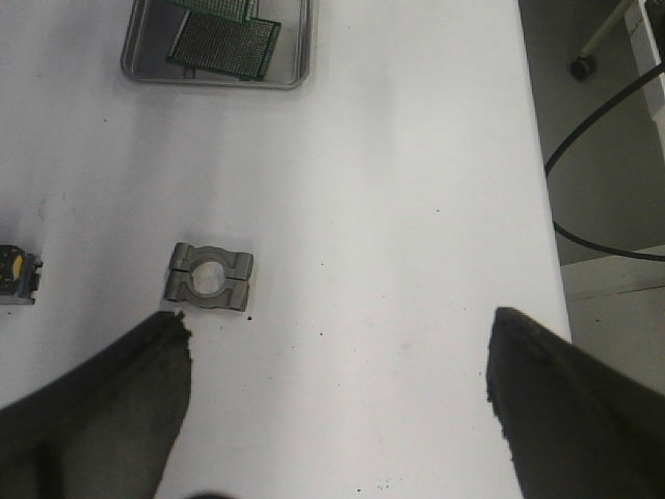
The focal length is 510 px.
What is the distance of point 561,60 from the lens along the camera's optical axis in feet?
4.459

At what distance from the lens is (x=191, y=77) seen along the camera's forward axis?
40.1 cm

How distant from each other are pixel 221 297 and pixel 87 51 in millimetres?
238

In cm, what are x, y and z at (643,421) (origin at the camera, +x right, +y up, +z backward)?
(4.0, -2.5, -6.7)

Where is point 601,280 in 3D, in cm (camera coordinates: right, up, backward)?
(38.7, -7.8, -74.2)

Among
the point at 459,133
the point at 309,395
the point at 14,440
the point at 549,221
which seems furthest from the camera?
the point at 459,133

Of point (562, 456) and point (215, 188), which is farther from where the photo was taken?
point (215, 188)

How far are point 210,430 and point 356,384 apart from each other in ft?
0.305

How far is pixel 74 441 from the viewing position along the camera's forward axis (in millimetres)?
69

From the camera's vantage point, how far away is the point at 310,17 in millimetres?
427

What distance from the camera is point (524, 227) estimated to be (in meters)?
0.363

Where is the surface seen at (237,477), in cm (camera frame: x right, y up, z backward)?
(-5.6, -14.7, -30.0)

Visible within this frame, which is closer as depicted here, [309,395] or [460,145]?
[309,395]

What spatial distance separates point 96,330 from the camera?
12.95 inches

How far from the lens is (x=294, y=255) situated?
352mm

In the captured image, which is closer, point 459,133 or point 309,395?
point 309,395

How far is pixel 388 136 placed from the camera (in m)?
0.389

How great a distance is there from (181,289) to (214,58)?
191 mm

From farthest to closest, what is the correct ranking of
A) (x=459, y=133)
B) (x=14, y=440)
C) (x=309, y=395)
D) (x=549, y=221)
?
(x=459, y=133)
(x=549, y=221)
(x=309, y=395)
(x=14, y=440)

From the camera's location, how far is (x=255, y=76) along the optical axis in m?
0.402

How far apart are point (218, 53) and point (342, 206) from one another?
0.537 feet

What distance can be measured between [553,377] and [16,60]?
45.8 centimetres

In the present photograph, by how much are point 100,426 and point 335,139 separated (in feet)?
1.077
